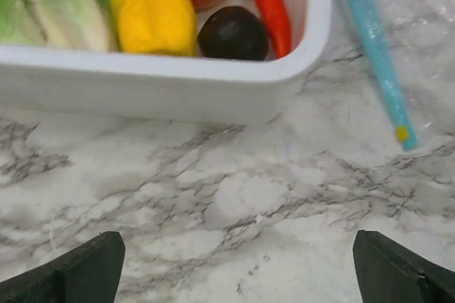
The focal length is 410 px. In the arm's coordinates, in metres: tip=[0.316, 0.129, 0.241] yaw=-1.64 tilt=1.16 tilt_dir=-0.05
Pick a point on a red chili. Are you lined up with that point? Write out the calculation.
Red chili: pixel (270, 7)
Where the gripper would land, going straight down: (256, 279)
Error right in the image ≈ 0.017 m
Error up in the image ≈ 0.252 m
Image right, in the arm's axes = (cos(yaw), sin(yaw)) = (cos(-1.64), sin(-1.64)) = (-0.069, -0.998)
Image up, in the arm's axes = (-sin(yaw), cos(yaw)) = (0.998, -0.069)
Move = error right * image right + error up * image up = 0.017 * (-0.069, -0.998) + 0.252 * (0.998, -0.069) = (0.250, -0.034) m
Goal = tip + move = (0.316, 0.129) + (0.250, -0.034) = (0.566, 0.095) m
Distance to move = sqrt(0.250^2 + (-0.034)^2) = 0.252 m
Lined up (within 0.02 m)? 0.252 >= 0.02, so no
